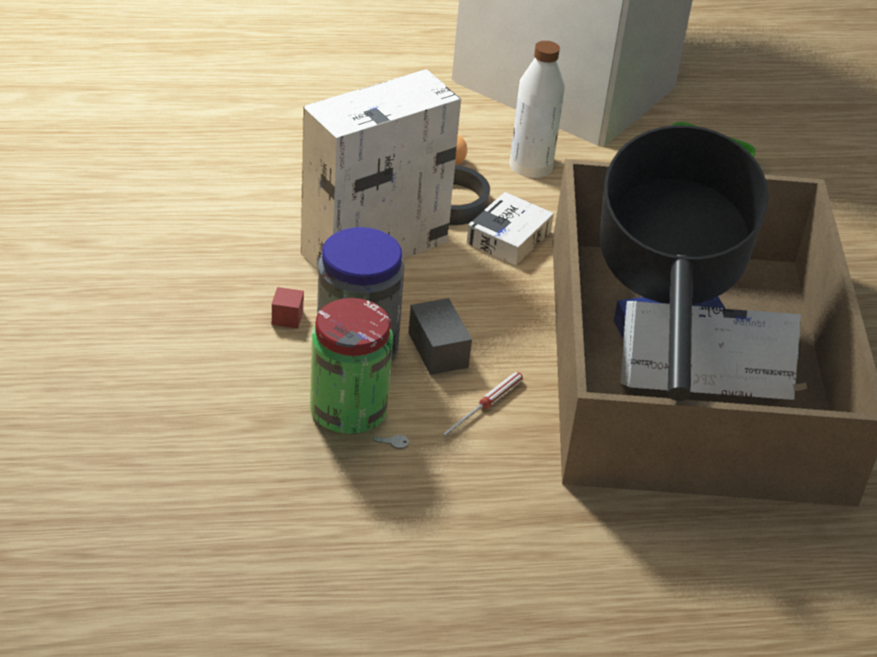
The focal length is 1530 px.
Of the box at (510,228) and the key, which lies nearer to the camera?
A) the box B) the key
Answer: B)
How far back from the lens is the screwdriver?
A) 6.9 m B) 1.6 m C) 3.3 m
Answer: B)
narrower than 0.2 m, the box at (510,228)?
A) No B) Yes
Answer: B)
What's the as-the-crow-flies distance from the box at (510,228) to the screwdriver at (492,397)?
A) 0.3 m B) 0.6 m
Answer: A)
